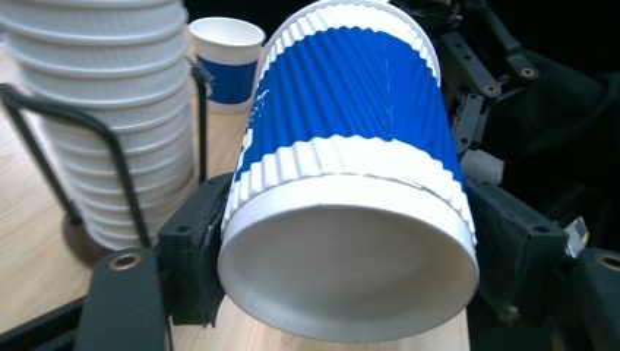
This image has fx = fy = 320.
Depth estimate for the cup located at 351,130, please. The camera is 6.7 cm from the cup located at 351,130.
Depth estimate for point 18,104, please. The camera is 14.3 cm from point 18,104.
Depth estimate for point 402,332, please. The camera is 8.3 cm from point 402,332.
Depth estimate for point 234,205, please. The camera is 6.9 cm from point 234,205.
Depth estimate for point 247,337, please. The camera is 20.9 cm from point 247,337.
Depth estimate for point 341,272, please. The camera is 7.6 cm from point 341,272.
